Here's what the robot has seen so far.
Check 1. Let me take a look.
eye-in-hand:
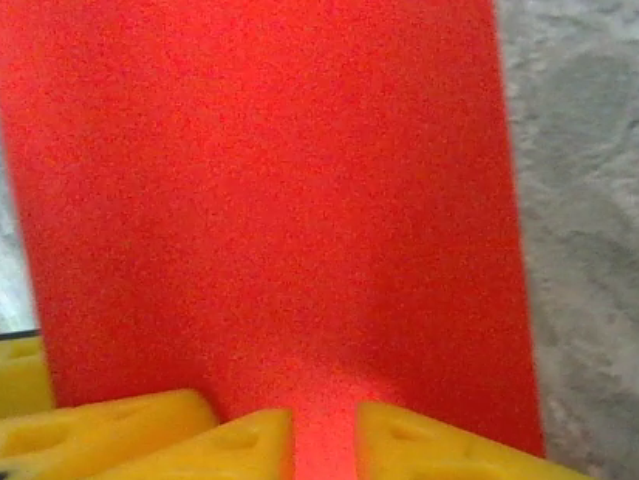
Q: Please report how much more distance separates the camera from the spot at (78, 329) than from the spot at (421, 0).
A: Around 39 mm
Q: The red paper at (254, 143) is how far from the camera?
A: Around 97 mm
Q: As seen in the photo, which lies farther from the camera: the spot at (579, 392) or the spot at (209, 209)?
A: The spot at (209, 209)
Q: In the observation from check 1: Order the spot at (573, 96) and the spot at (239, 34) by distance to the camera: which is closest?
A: The spot at (573, 96)
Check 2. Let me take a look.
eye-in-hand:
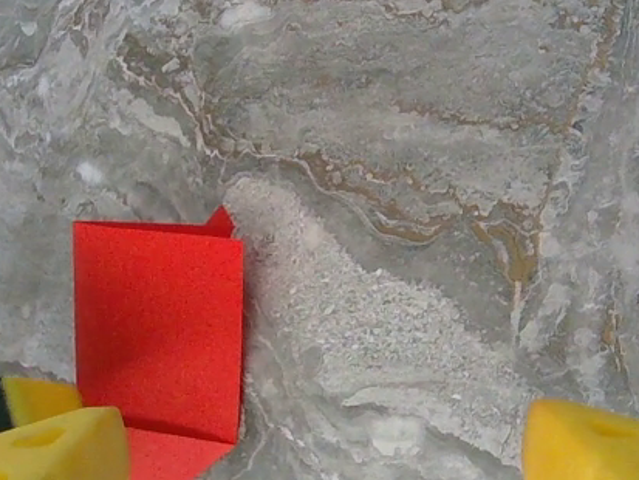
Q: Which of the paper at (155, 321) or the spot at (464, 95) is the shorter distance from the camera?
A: The spot at (464, 95)
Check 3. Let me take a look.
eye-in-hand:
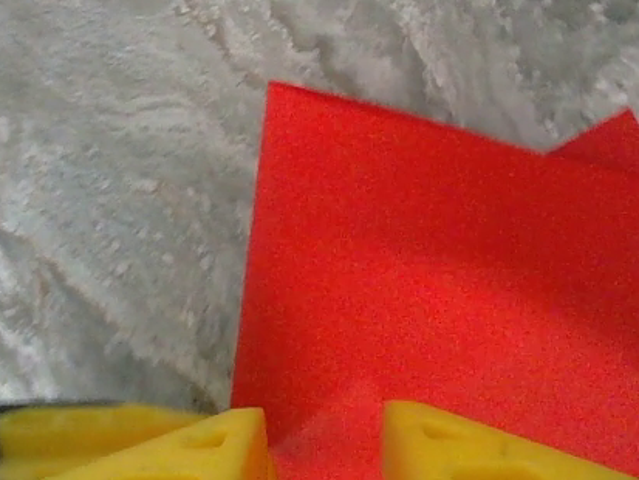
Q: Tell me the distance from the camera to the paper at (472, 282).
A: Around 124 mm
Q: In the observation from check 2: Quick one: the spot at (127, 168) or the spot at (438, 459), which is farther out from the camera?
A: The spot at (127, 168)
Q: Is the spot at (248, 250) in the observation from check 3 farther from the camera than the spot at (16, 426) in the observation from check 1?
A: Yes
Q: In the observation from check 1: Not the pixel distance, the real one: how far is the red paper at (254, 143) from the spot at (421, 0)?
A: Around 35 mm
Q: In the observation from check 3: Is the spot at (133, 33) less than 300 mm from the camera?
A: Yes
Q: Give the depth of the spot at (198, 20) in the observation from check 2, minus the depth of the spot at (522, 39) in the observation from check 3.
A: 236 mm
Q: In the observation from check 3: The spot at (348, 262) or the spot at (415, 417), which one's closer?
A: The spot at (415, 417)
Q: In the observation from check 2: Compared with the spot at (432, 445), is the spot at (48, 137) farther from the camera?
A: Yes
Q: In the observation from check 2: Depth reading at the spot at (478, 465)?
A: Around 219 mm
